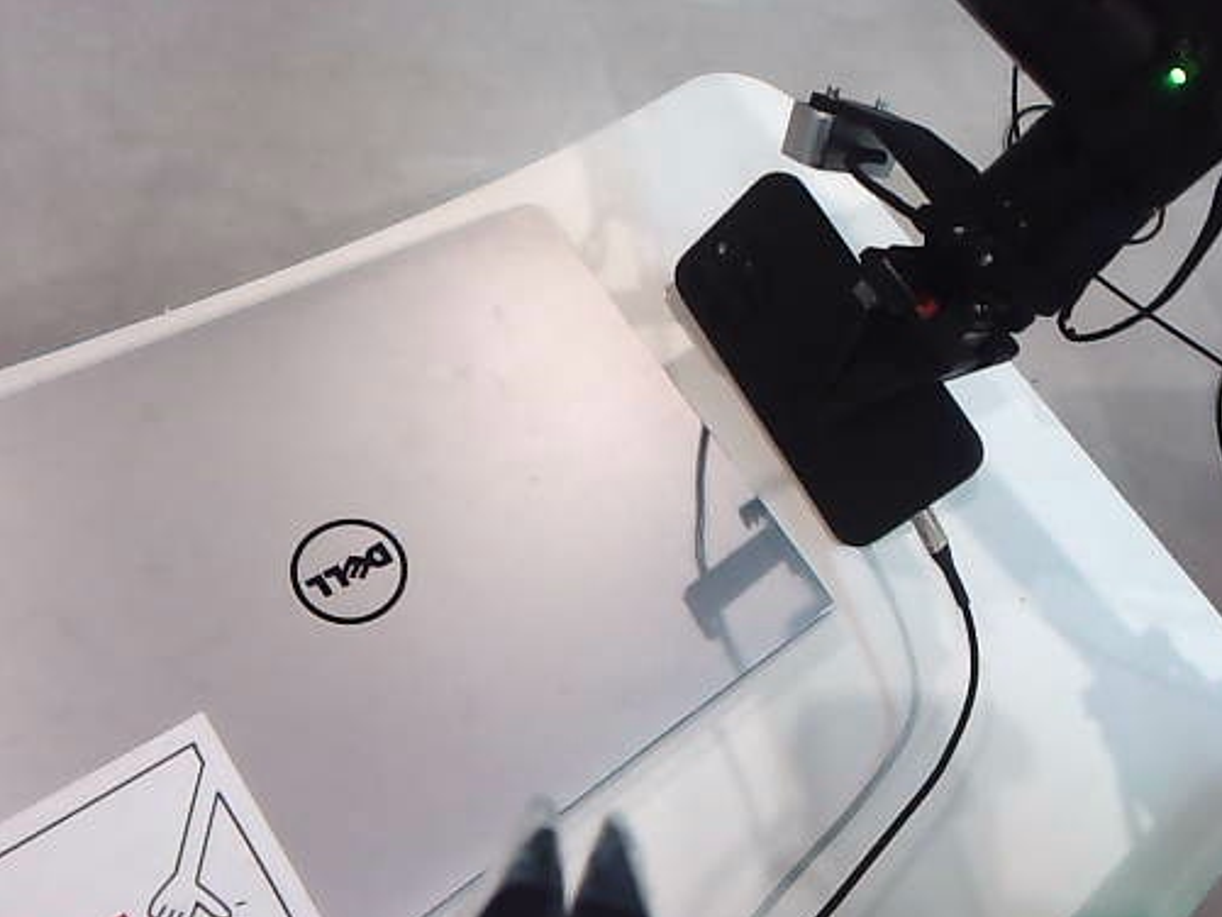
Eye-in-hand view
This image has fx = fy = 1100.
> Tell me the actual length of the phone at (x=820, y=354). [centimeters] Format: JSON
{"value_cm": 16.4}
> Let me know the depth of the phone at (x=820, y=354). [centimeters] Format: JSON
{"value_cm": 49.6}
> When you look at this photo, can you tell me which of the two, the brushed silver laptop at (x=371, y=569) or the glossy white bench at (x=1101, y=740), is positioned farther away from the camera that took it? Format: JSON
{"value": "glossy white bench"}
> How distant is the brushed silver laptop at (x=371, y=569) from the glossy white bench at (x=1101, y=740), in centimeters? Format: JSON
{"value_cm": 32.9}
